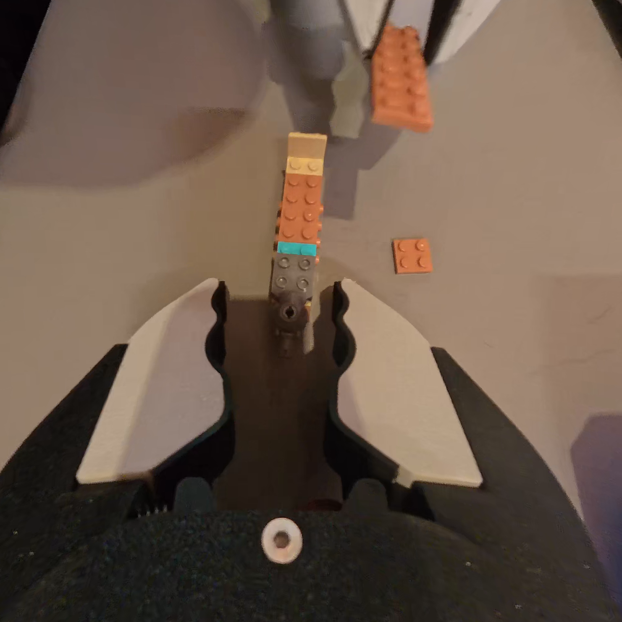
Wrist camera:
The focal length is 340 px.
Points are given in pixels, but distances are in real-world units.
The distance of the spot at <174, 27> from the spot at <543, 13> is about 21.2 centimetres.
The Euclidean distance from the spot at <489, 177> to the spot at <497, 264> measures 4.6 centimetres.
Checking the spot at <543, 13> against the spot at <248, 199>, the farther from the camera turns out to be the spot at <543, 13>.
